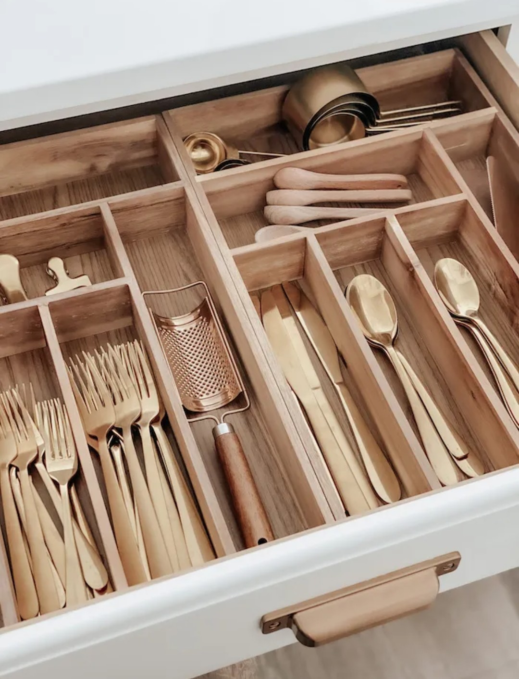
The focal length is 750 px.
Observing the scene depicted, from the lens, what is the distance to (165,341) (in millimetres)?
853

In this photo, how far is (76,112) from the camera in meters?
0.77

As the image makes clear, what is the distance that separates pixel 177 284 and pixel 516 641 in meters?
0.75

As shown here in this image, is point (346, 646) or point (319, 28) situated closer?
point (319, 28)

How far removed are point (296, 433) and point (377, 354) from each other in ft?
0.65

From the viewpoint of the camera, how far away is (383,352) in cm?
86

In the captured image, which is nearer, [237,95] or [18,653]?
[18,653]

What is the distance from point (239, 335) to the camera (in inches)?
31.9

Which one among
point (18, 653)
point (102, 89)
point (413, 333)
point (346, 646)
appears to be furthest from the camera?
point (346, 646)

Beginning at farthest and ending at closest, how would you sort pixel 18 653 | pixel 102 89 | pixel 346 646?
pixel 346 646, pixel 102 89, pixel 18 653

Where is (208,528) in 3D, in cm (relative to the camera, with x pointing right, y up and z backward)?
(-5, -18, -71)

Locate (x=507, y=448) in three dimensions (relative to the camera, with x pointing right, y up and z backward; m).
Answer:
(0.24, -0.11, -0.72)

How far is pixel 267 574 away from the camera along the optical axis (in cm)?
55

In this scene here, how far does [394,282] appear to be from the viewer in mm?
911

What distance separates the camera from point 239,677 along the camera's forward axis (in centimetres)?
109

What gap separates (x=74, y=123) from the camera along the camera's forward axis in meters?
0.97

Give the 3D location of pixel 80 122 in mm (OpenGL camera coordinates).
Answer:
(-232, 281, -968)

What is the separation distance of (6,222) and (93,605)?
0.50 metres

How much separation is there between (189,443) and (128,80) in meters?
0.36

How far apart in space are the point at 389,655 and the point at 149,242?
704 mm

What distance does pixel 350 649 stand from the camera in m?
1.12

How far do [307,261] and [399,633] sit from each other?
2.03 ft

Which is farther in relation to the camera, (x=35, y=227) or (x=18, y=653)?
(x=35, y=227)
